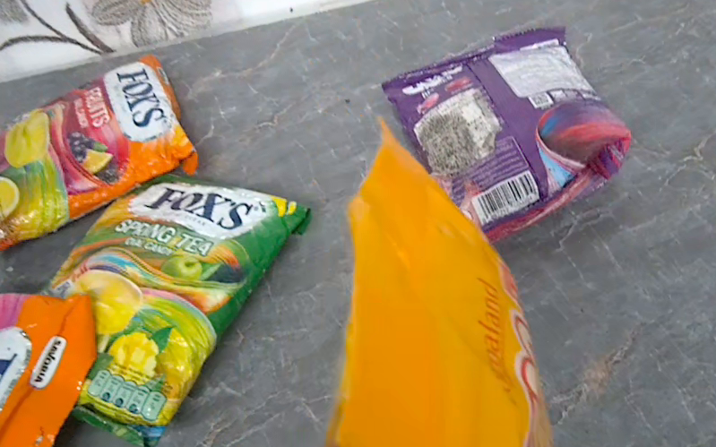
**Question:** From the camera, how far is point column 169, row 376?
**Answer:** 32 centimetres.

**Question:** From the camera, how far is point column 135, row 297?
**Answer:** 35 centimetres.

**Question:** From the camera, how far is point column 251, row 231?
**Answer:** 36 centimetres.

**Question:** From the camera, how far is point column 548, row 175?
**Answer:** 32 centimetres.

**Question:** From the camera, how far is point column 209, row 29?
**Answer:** 57 centimetres.

